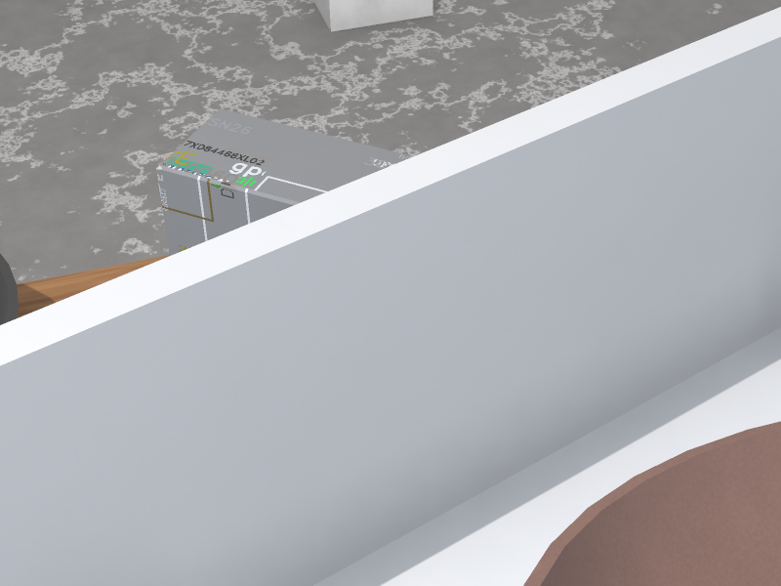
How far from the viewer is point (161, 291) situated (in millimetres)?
293

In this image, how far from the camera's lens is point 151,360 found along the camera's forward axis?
0.299 metres

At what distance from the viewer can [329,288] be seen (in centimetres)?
32.0

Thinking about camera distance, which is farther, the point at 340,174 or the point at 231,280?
the point at 340,174

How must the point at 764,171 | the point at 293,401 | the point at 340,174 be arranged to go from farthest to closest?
the point at 764,171
the point at 340,174
the point at 293,401

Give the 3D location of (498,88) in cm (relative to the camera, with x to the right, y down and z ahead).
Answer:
(15.9, -30.2, 203.2)

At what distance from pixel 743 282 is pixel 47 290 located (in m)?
0.238

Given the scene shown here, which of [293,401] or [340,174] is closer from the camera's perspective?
[293,401]

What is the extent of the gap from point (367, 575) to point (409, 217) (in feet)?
0.368

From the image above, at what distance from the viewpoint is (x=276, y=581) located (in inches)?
14.48

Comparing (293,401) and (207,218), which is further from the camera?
(207,218)

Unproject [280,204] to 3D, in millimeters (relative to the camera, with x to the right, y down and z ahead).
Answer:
(-29, -24, 367)

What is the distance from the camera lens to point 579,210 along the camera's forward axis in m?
0.360

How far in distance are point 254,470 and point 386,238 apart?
0.067 metres

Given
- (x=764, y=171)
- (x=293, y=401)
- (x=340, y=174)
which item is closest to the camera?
(x=293, y=401)

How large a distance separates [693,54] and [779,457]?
0.399 feet

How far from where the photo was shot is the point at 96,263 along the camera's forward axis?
1.726 metres

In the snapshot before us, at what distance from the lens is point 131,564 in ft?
1.082

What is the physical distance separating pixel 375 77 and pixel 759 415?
1.682 m

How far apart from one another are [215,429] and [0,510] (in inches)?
2.06

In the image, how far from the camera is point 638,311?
1.319 ft

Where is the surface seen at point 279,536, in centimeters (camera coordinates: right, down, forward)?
(-2.9, 6.3, 35.8)

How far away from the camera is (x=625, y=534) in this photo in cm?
27.4
